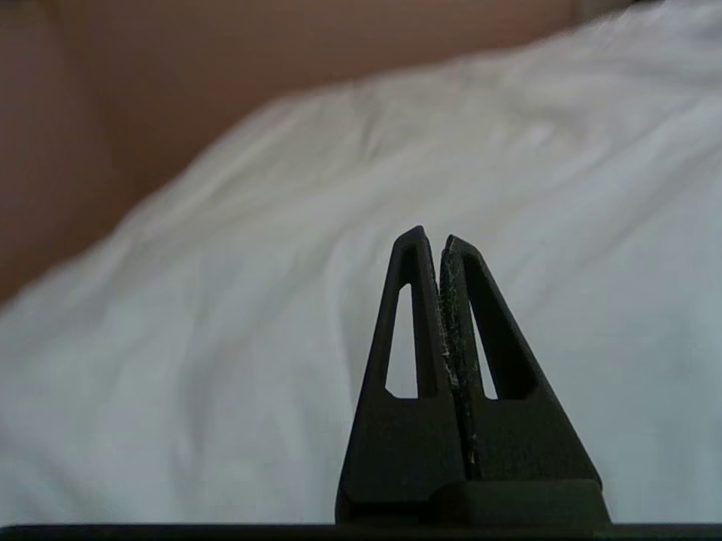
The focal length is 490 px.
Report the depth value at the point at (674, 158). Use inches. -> 19.1
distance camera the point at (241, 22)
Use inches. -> 86.9
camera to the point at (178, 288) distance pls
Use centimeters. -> 44.5
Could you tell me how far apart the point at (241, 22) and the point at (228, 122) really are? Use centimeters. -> 45.7
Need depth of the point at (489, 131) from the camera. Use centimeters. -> 72.8
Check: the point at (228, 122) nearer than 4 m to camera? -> yes
